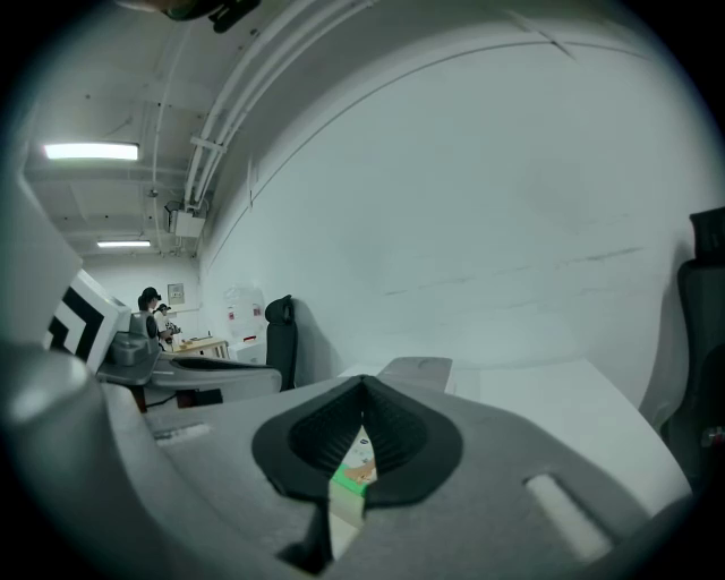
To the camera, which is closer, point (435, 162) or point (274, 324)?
point (435, 162)

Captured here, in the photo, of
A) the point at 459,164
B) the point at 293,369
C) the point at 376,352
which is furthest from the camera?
the point at 293,369

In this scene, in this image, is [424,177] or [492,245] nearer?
[492,245]

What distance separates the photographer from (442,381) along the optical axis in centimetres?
36.2

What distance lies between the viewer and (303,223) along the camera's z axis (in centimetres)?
94.6

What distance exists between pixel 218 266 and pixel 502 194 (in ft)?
10.927

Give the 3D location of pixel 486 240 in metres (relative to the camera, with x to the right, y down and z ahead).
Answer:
(0.393, -0.161, 0.469)

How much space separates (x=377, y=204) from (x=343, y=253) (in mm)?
268

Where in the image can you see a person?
[151,307]

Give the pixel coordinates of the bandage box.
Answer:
(354, 470)

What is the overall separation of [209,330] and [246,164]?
13.388 ft

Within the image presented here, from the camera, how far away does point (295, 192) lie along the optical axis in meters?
0.986

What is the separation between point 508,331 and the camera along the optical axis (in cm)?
44.5

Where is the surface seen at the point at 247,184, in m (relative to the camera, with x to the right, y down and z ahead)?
(-1.231, -1.132, 1.431)

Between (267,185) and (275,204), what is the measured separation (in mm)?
296

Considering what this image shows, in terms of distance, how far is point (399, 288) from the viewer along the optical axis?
2.135 feet

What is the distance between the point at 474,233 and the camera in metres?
0.488

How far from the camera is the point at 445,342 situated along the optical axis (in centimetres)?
56.4

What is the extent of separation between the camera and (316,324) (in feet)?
3.057
